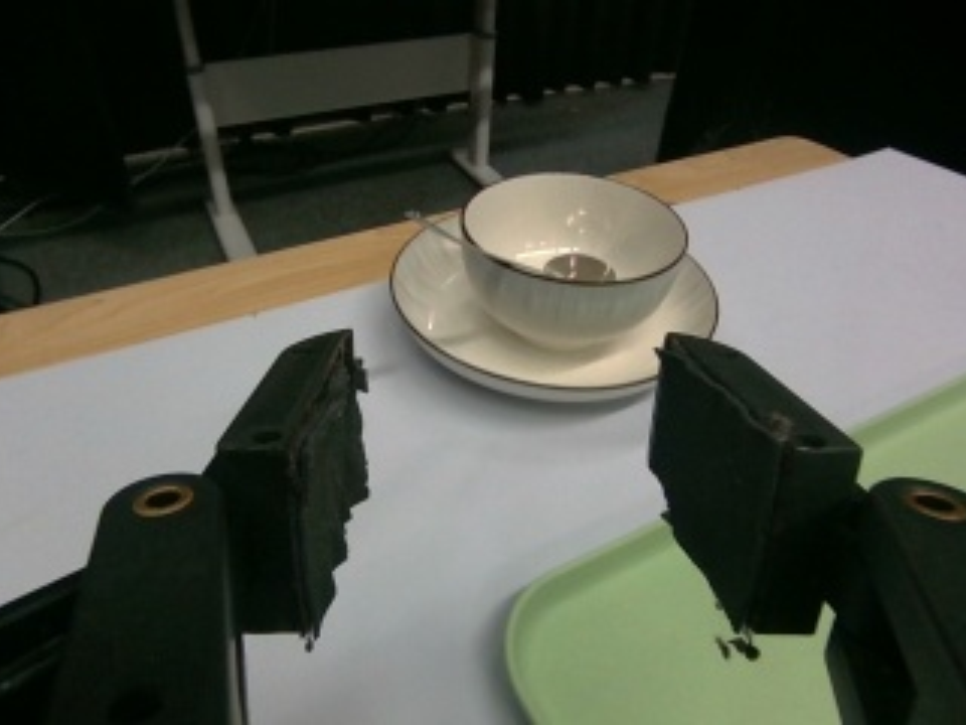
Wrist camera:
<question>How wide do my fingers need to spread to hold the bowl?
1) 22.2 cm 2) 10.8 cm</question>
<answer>2)</answer>
